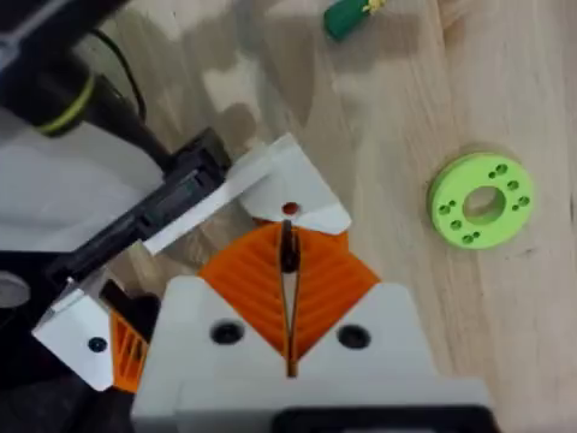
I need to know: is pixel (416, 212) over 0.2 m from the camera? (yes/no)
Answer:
Yes.
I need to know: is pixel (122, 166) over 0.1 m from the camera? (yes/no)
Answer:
Yes.
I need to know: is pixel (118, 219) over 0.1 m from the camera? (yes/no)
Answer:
Yes.
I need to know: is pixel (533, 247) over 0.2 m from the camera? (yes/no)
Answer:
Yes.
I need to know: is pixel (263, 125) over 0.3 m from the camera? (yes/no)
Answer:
Yes.
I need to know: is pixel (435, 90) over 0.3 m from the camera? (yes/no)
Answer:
Yes.
